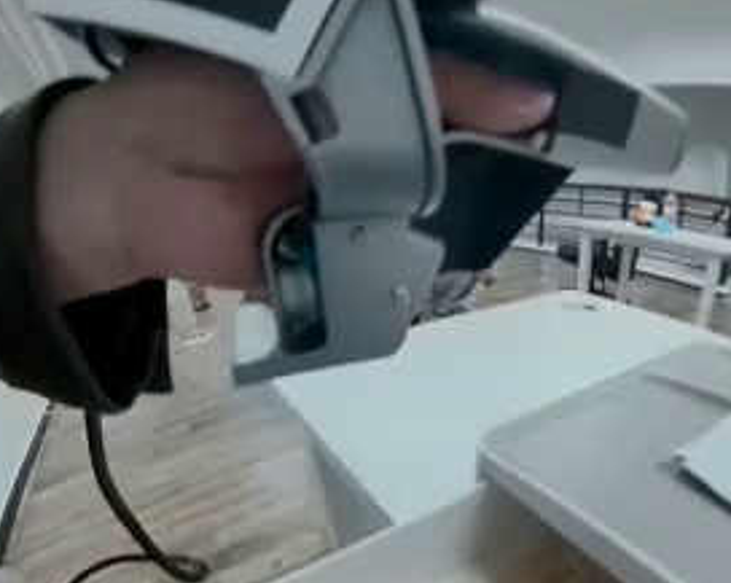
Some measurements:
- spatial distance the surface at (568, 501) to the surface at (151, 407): 2586 mm
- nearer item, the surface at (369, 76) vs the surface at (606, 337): the surface at (369, 76)
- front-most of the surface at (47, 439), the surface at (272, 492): the surface at (272, 492)
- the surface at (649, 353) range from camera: 469 mm
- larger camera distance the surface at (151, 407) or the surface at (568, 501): the surface at (151, 407)
